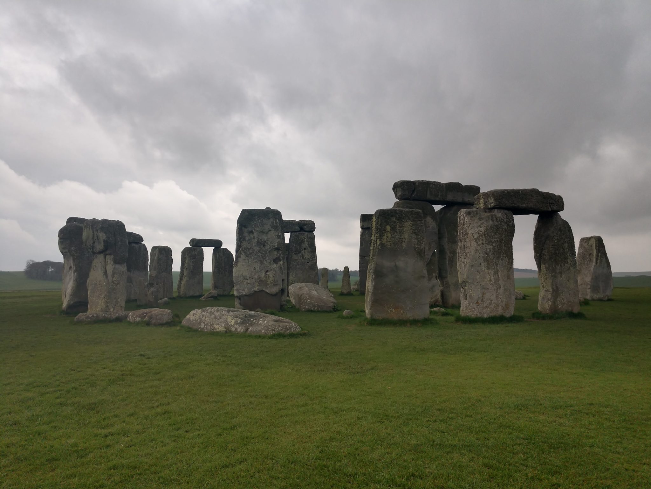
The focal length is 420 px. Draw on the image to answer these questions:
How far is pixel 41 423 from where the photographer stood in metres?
4.19

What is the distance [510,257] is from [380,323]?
11.9 ft

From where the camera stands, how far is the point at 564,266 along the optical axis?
10977mm

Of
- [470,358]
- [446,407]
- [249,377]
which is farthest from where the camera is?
[470,358]

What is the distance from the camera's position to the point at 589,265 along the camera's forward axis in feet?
56.3

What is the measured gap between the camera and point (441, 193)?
15312mm

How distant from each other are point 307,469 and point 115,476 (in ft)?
4.84

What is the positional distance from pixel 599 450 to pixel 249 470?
2833mm

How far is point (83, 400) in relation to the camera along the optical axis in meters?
4.84

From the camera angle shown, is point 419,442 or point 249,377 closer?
point 419,442

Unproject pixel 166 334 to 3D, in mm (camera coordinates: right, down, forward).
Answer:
(-3529, 1985, 9273)

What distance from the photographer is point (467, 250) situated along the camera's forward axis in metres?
10.6

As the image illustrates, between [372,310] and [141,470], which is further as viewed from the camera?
[372,310]

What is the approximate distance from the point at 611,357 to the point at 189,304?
14650 mm

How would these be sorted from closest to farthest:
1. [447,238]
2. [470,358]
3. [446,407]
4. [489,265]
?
[446,407] → [470,358] → [489,265] → [447,238]

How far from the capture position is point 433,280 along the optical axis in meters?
15.0

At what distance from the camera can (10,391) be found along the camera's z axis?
5145mm

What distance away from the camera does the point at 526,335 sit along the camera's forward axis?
862 centimetres

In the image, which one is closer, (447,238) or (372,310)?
(372,310)

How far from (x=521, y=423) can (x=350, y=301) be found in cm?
1439

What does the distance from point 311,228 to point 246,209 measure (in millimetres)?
7189

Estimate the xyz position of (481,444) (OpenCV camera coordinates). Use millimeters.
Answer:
(1326, 1697, 3557)

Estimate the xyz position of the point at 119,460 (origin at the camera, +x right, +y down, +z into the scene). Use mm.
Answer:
(-1691, 1772, 3439)
